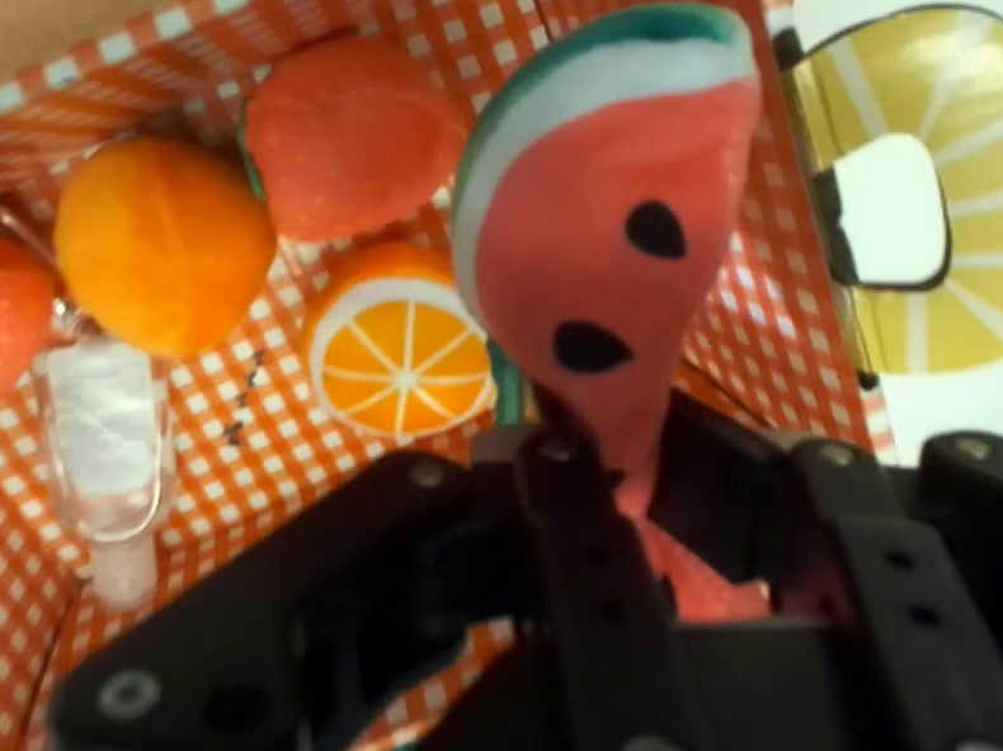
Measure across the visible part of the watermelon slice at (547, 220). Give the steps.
Actual span ≈ 4.0 cm
Edges: (456, 191), (716, 275)
Apparent span = sqrt((716 - 456)^2 + (275 - 191)^2) = 273 px
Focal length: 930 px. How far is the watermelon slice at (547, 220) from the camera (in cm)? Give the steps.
Depth = focal length * actual span / apparent span = 930 * 4.0 / 273 = 13.6 cm
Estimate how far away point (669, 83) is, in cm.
12.6
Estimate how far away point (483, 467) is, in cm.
13.2
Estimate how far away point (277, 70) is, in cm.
21.7
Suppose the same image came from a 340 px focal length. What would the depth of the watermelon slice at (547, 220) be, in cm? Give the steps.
Depth = focal length * actual span / apparent span = 340 * 4.0 / 273 = 5.0 cm
